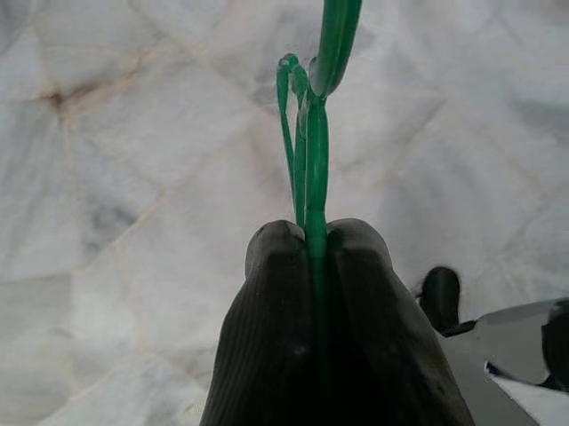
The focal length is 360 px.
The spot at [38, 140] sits 24.8 in from the camera.
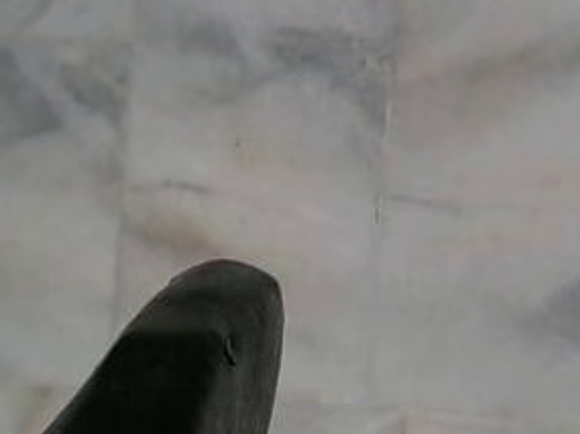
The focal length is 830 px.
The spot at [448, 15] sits 28.4 in from the camera.
